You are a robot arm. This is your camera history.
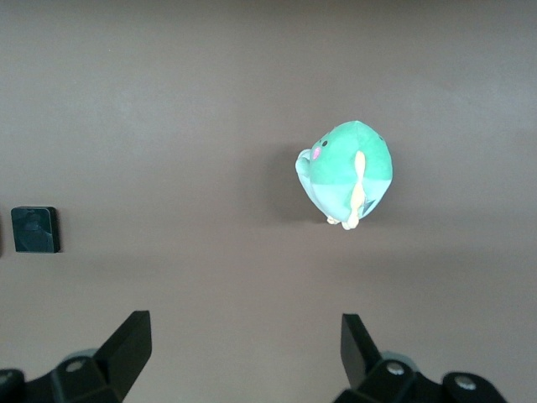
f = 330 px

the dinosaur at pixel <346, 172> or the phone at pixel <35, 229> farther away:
the phone
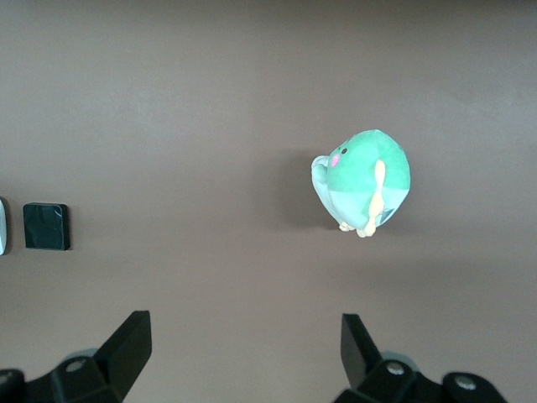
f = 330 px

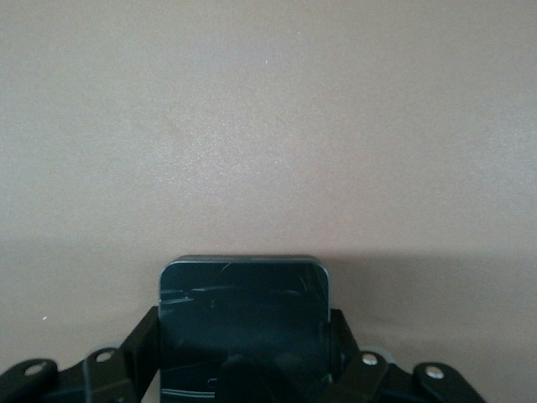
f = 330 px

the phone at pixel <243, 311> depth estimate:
135 mm
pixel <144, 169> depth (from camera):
156 mm
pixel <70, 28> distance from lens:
160 mm
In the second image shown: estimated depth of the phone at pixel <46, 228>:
577 mm
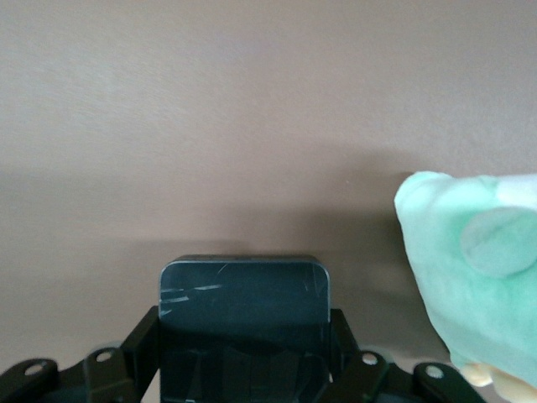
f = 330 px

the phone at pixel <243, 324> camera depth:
135 mm
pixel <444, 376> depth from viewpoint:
97 mm
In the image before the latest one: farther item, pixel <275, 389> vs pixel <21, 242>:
pixel <21, 242>
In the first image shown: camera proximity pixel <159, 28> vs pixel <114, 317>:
pixel <159, 28>
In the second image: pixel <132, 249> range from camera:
590 mm
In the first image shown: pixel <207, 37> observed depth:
527 mm
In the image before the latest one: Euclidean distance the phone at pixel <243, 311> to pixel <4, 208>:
130 mm
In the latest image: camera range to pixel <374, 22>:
193 mm
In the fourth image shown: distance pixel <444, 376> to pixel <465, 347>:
88 mm
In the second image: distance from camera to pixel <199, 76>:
542 mm
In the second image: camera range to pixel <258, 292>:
592 mm
